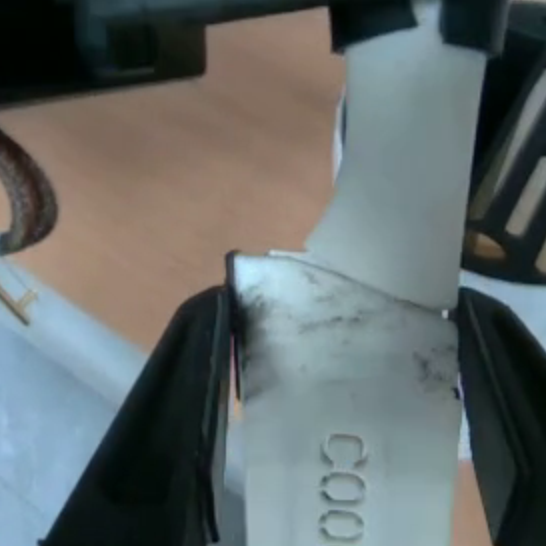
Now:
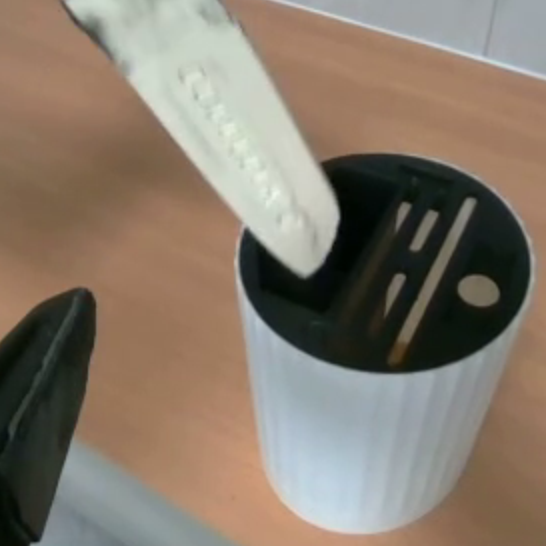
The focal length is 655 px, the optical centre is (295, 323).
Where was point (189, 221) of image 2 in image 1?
[245, 96]
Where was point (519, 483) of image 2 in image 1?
out of view
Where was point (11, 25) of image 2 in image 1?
out of view
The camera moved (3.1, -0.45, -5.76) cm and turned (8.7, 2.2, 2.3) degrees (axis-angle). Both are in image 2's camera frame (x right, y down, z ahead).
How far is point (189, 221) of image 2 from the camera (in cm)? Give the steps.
Match in image 1: (245, 96)
Lens distortion: small
Without the rotation = (245, 96) rotated by (-8.7, -2.2, -2.3) degrees = (215, 205)
Shift in x = 215 - 189 = 26 px
Pixels from centre = 215 - 295 = -80 px
Depth = (focal length * move right - pixels from centre * move ahead) / shift = (655 * 3.1 - (-80) * (-5.76)) / 26 = (2030.5 - 460.8) / 26 = 1569.7 / 26 = 60.4 cm
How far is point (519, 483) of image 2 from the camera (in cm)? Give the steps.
Match in image 1: out of view, so can't triangulate
Depth by eye ≈ 42.3 cm
